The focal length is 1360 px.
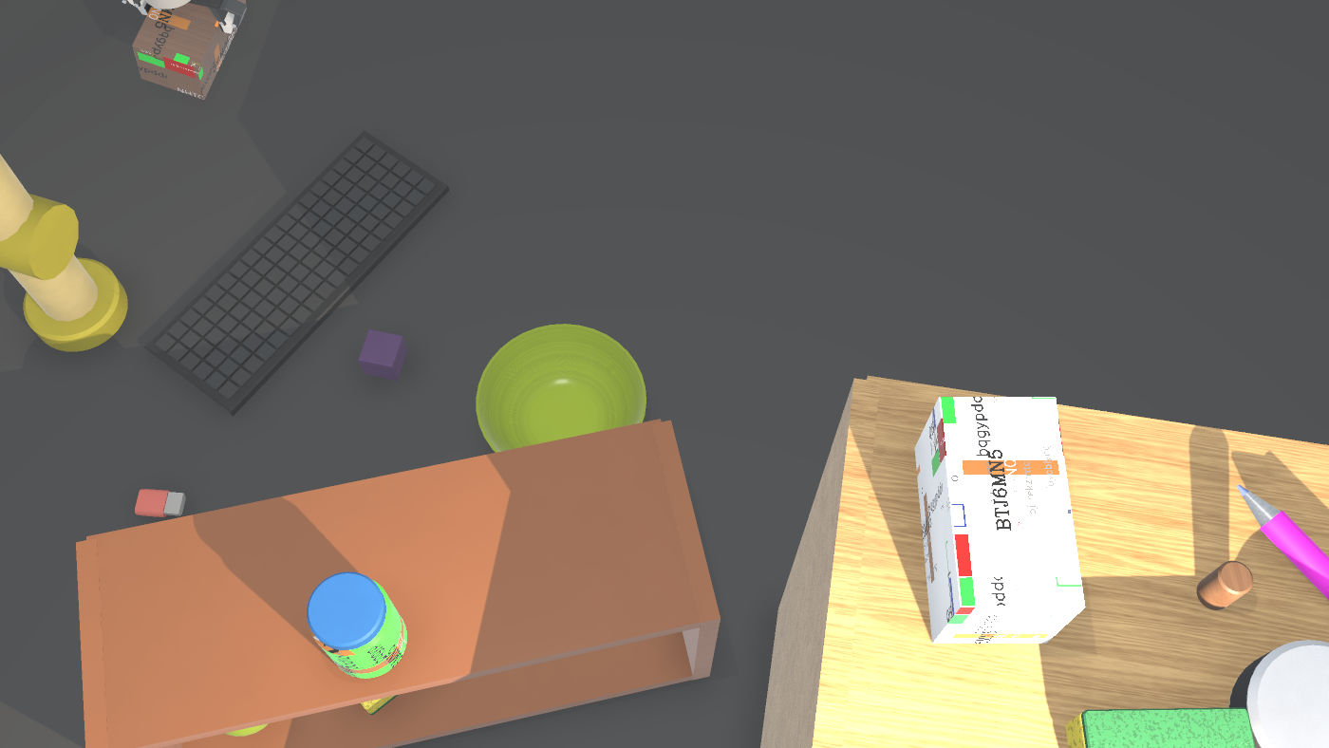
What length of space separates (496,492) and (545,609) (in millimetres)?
115

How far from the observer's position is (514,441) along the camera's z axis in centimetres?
143.8

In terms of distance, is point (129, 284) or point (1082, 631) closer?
point (1082, 631)

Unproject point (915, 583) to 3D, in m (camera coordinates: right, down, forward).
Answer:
(0.151, 0.126, 0.819)

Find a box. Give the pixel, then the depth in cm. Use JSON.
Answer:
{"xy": [997, 521], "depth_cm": 75.1}

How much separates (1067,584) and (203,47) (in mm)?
1172

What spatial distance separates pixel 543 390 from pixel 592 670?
0.313m

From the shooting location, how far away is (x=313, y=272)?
4.993ft

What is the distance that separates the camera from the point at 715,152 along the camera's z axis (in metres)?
1.614

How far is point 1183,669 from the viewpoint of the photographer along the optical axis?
79.9 cm

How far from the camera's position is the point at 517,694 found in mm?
1322

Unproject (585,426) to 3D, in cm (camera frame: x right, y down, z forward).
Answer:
(-8.5, 5.7, 145.7)

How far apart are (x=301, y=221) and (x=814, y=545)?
2.673 feet

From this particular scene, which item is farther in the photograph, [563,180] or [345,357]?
[563,180]

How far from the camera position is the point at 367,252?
1531 millimetres

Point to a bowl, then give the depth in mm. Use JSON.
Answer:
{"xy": [558, 387], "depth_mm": 1476}

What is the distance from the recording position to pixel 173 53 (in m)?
1.506

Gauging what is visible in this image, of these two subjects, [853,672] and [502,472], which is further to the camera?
[502,472]

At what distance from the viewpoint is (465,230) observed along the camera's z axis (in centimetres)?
156.4
